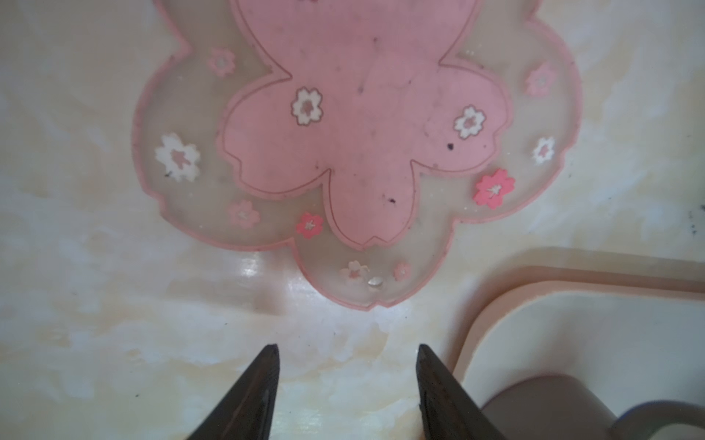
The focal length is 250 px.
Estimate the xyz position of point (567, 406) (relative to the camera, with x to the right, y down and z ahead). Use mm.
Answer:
(109, 89, 121)

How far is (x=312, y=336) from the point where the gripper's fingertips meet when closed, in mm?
26

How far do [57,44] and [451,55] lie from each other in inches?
4.68

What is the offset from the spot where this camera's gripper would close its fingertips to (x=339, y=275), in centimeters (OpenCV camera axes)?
(-0.4, -2.6, 1.0)

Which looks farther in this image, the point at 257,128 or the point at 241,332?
the point at 241,332

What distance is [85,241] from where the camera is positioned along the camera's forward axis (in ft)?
0.295

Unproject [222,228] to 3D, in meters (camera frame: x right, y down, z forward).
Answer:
(-0.048, 0.005, 0.094)

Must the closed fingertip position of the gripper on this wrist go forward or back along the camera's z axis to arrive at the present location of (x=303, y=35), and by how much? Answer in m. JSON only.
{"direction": "back", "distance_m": 0.020}

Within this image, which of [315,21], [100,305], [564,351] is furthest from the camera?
[564,351]

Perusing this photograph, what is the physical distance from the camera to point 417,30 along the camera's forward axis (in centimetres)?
7.8

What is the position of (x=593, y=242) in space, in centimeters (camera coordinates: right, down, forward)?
(11.2, 1.1, 11.2)

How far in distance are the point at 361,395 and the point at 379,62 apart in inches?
5.71

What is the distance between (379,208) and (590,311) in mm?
123

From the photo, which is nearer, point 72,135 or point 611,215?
point 72,135

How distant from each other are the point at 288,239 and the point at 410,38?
0.257 ft

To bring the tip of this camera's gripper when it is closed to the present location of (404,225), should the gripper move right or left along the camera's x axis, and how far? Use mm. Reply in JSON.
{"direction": "right", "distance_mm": 23}

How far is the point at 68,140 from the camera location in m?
0.079

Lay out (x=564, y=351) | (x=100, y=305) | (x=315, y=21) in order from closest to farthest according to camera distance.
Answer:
1. (x=315, y=21)
2. (x=100, y=305)
3. (x=564, y=351)

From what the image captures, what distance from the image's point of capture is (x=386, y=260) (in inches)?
4.13

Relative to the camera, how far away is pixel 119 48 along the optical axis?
72 mm

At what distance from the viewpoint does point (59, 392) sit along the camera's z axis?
4.38 inches

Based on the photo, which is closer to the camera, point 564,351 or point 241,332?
point 241,332

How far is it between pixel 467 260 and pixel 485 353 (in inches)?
2.10

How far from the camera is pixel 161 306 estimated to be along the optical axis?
0.102m

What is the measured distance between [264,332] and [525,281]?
0.404ft

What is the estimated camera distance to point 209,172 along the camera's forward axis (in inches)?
3.40

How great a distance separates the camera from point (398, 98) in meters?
0.084
